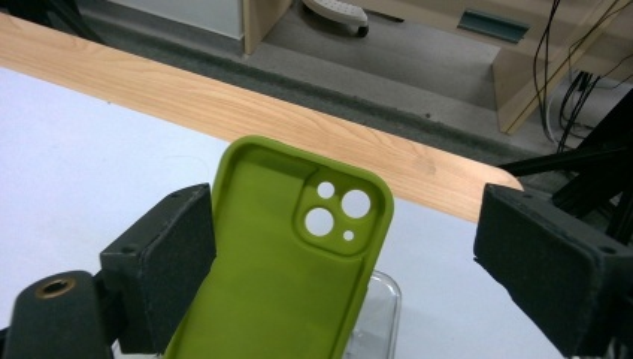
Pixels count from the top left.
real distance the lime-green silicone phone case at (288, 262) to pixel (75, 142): 8.8 in
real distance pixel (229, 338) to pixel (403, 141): 10.2 in
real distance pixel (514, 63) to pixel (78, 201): 66.1 in
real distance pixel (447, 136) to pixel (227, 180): 51.4 in
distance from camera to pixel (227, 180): 5.6 in
